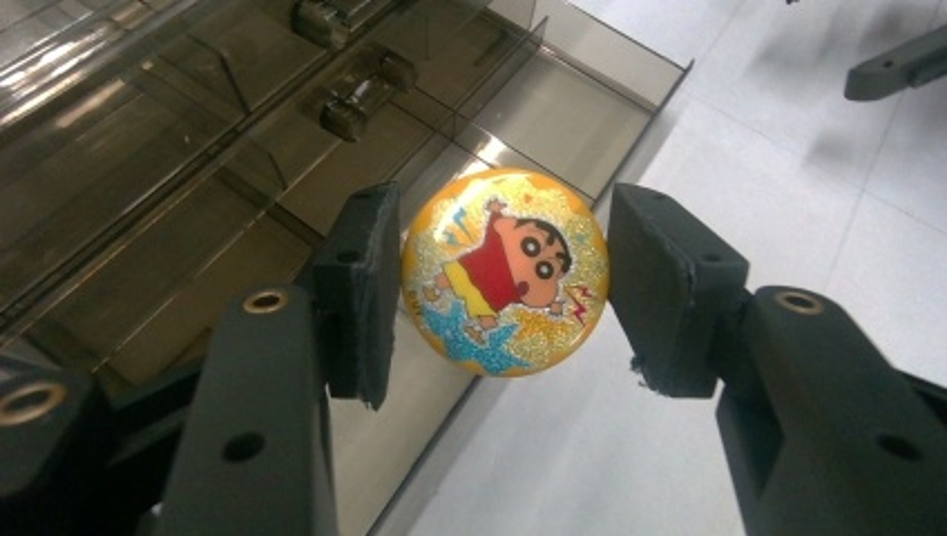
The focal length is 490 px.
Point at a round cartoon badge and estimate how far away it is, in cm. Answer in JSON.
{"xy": [503, 260], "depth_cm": 9.2}
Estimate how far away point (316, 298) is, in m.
0.08
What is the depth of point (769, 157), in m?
0.22
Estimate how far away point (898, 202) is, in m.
0.22
